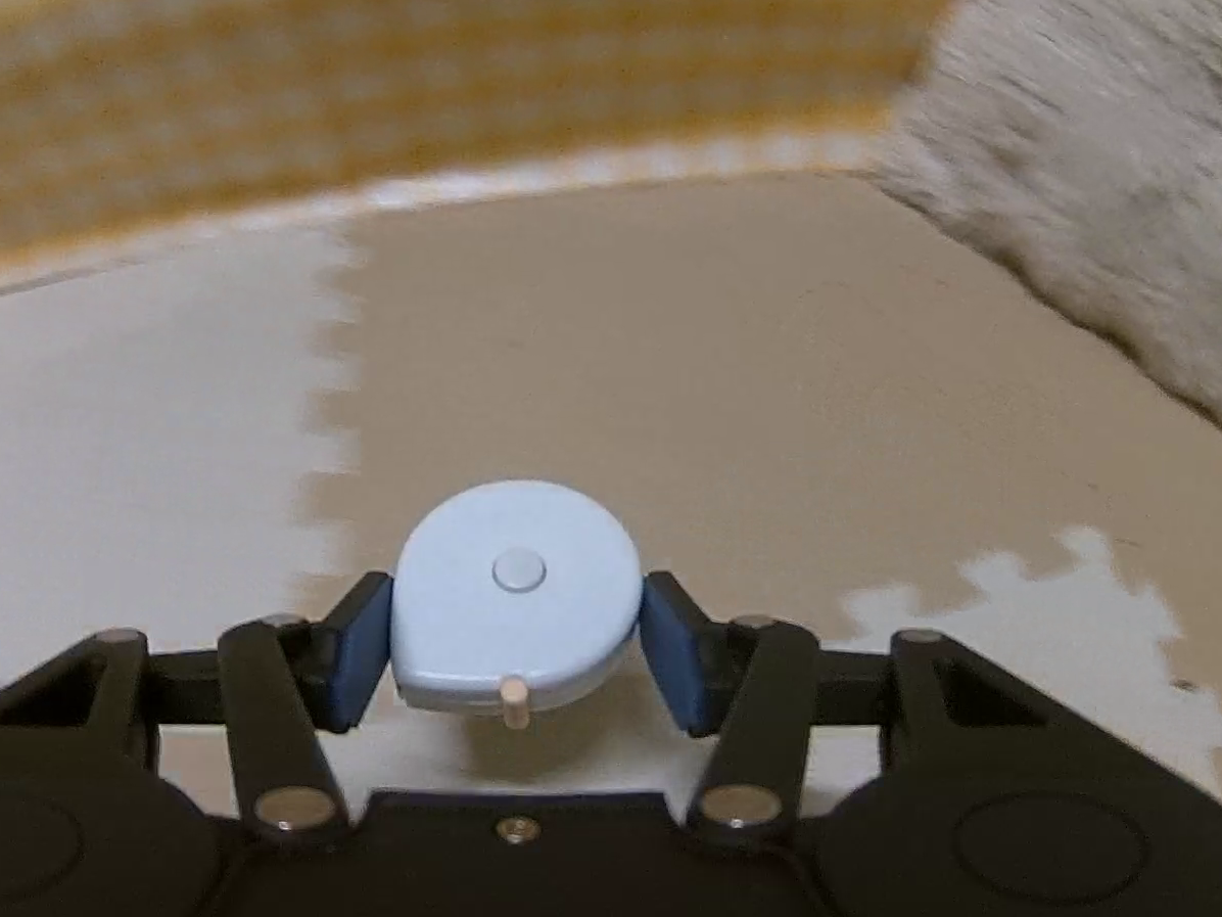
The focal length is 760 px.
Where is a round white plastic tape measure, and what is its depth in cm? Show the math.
Pixel: (516, 584)
Endpoints: (395, 580), (635, 621)
Apparent span = √((635 - 395)² + (621 - 580)²) = 243 px
Actual span ≈ 4.3 cm
Depth = focal length · actual span / apparent span = 760 · 4.3 / 243 = 13.4 cm
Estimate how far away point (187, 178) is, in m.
0.397
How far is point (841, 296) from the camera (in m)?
0.337
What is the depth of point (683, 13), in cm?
35.0
